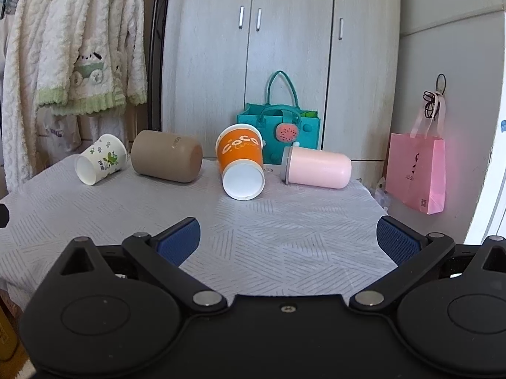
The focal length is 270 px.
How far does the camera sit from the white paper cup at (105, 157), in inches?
14.8 in
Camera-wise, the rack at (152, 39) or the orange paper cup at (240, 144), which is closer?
the orange paper cup
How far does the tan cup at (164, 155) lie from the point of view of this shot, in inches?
15.5 in
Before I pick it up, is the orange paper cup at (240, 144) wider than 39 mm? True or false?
true
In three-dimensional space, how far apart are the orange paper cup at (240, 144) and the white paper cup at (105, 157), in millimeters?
229 mm
